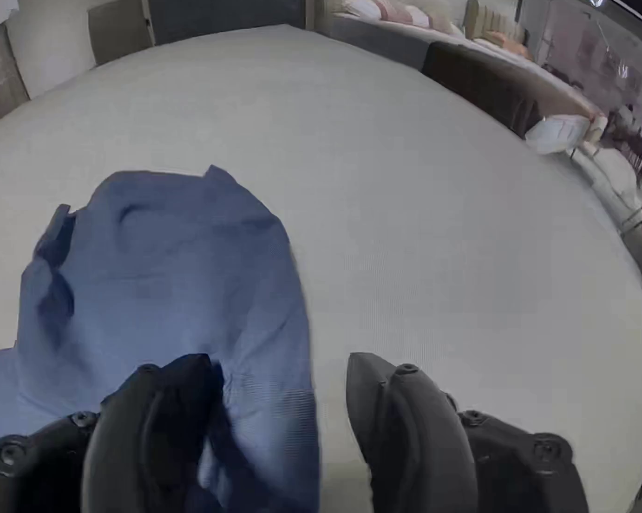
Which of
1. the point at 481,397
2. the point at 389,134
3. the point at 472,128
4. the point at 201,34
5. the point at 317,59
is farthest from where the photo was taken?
the point at 201,34

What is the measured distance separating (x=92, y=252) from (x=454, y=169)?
0.344 metres

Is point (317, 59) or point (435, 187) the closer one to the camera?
point (435, 187)

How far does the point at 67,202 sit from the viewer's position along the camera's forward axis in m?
0.159

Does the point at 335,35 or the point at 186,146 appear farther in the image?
the point at 335,35

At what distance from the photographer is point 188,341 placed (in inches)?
6.06

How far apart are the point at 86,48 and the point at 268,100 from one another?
99.00 inches

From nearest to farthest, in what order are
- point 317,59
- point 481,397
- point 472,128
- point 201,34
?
1. point 481,397
2. point 472,128
3. point 317,59
4. point 201,34

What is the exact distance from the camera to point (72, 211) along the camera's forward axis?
153 mm

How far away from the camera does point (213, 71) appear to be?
0.366 metres

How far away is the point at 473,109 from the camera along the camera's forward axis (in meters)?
0.351

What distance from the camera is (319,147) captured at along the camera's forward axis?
0.733 feet

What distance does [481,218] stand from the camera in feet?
0.630

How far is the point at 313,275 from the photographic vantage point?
5.80 inches

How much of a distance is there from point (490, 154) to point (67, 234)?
452mm

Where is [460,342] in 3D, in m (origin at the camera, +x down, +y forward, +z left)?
(0.048, 0.132, -0.079)

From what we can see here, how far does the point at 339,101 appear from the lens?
0.961 ft

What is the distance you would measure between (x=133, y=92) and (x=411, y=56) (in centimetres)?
163.2

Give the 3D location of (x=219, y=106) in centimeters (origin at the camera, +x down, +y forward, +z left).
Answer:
(-18.3, 26.9, 11.9)

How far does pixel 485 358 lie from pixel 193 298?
18.6 centimetres

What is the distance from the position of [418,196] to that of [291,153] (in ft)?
0.366

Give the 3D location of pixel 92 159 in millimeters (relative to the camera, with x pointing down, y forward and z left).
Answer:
(-103, 197, 242)

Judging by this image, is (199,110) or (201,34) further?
(201,34)
